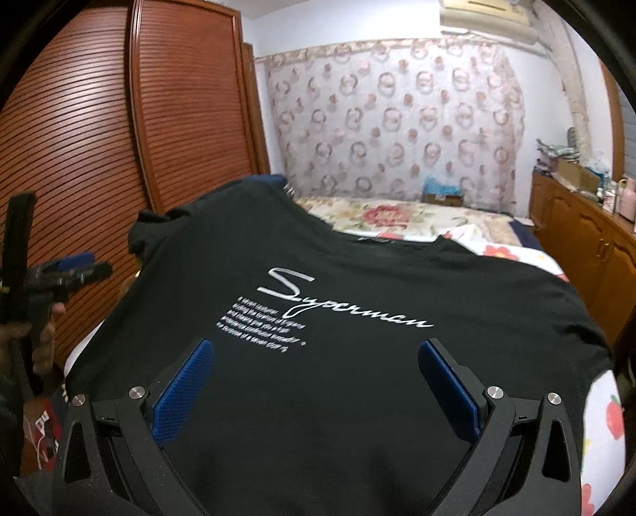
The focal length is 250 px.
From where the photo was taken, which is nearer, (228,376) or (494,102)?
(228,376)

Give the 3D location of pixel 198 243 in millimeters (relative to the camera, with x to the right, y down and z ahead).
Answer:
(-180, -40, 333)

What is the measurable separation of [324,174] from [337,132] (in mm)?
426

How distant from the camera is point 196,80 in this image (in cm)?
78.3

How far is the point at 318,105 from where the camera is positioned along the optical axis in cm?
180.3

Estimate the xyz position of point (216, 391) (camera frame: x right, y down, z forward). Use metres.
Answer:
(-0.098, 0.115, 0.200)

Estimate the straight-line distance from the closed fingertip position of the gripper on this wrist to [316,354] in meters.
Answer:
0.11

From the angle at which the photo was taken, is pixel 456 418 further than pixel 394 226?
No

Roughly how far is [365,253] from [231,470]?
0.34 meters

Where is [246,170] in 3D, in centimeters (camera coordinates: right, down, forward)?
(-41.6, -57.2, 127.8)

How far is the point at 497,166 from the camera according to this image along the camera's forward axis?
4.791 feet

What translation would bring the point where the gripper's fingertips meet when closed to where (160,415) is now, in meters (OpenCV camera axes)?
(-0.054, 0.012, -0.071)

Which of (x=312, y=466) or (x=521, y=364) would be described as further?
(x=521, y=364)

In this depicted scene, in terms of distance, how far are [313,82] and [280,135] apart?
617 mm

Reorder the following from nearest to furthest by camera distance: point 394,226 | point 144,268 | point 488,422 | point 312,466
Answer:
point 488,422, point 312,466, point 144,268, point 394,226

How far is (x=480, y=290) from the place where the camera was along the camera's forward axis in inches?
10.50

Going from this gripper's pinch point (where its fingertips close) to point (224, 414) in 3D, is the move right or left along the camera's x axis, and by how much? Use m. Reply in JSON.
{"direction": "left", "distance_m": 0.085}

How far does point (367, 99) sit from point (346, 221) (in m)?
1.25

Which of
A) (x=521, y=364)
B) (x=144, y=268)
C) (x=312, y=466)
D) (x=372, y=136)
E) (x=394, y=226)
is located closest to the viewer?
(x=312, y=466)

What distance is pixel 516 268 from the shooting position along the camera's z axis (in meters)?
0.28

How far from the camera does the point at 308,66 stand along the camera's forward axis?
1.60 metres

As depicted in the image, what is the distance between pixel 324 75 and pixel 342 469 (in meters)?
2.34

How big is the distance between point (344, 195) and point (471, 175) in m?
1.17

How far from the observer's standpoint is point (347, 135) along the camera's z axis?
1.88 m

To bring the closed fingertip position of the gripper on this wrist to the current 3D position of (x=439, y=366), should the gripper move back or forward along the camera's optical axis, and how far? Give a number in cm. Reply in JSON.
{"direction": "back", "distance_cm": 4.2}

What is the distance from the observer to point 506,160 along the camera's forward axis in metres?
1.39

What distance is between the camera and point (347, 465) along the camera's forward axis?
13.5 cm
